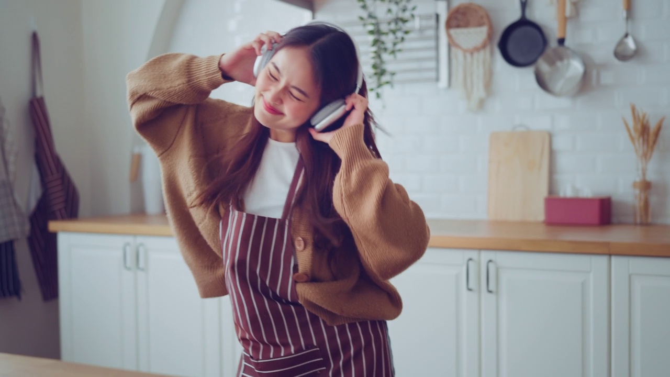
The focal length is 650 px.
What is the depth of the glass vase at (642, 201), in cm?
255.1
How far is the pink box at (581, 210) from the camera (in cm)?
256.6
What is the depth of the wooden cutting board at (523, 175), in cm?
274.0
